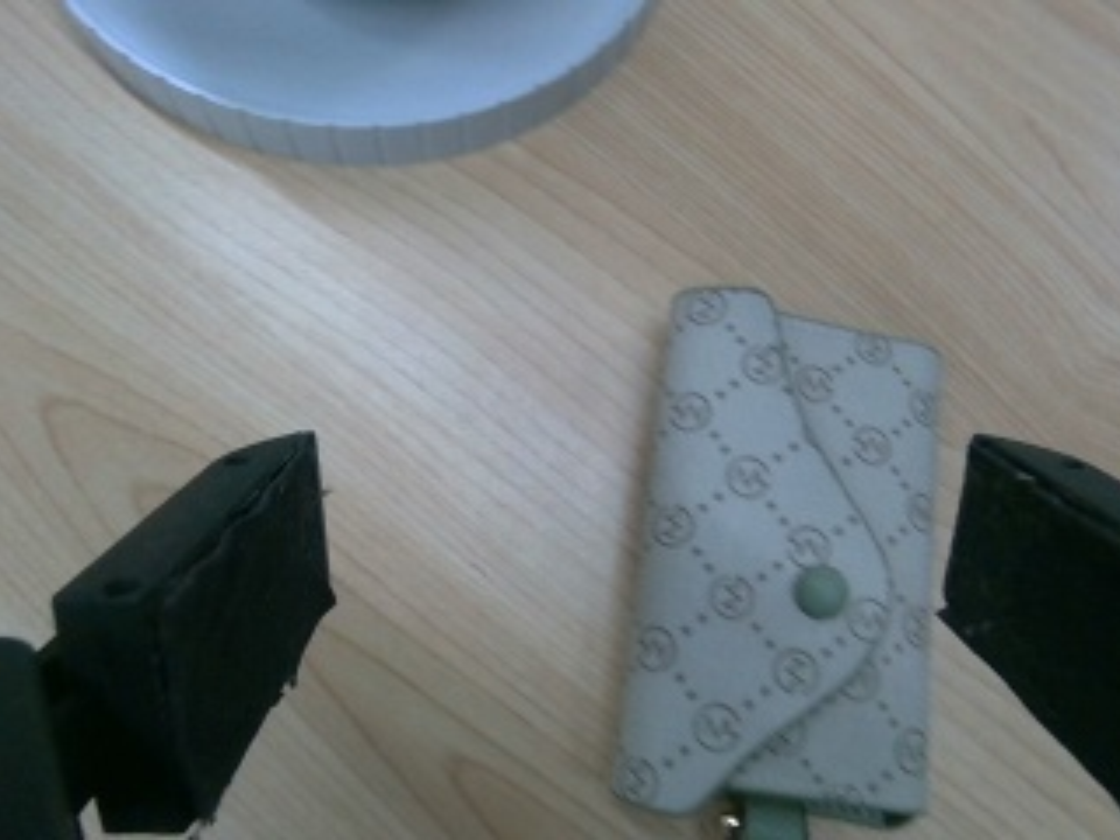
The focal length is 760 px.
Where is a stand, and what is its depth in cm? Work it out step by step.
Location: (355, 68)
Opposite edges: (120, 82), (600, 82)
Span in the image = 600 - 120 = 480 px
Physical span ≈ 11.7 cm
Depth = focal length × physical span / span in the image = 760 × 11.7 / 480 = 18.5 cm
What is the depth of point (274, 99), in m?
0.17
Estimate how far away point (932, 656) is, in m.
0.17
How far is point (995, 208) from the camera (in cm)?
20.5
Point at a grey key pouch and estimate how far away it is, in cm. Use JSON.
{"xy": [789, 568], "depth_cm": 15.0}
